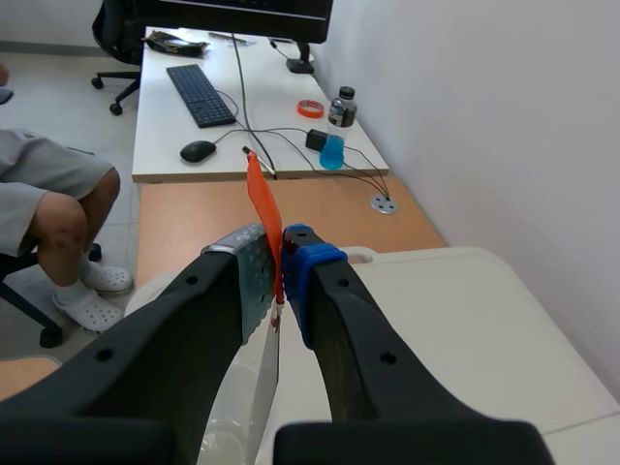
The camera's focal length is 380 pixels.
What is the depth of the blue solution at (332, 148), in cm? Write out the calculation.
Actual size ≈ 9.2 cm
Endpoints: (331, 169), (333, 135)
Size in pixels = √((333 - 331)² + (169 - 135)²) = 34 px
Distance = focal length × actual size / size in pixels = 380 × 9.2 / 34 = 102.8 cm
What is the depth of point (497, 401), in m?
0.42
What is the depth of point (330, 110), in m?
0.96
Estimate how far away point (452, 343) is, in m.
0.46
